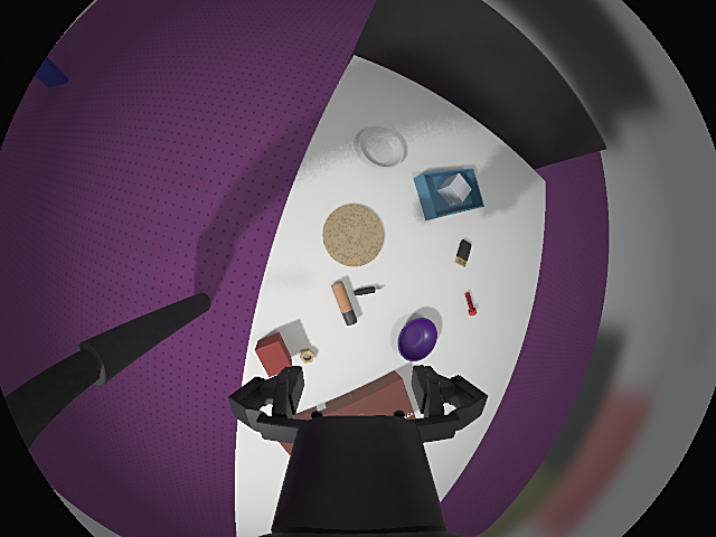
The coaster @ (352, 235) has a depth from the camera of 0.347m.
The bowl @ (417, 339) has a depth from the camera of 0.387m.
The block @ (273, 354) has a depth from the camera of 0.283m.
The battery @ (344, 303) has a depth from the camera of 0.332m.
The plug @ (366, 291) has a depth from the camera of 0.350m.
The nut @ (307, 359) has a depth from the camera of 0.331m.
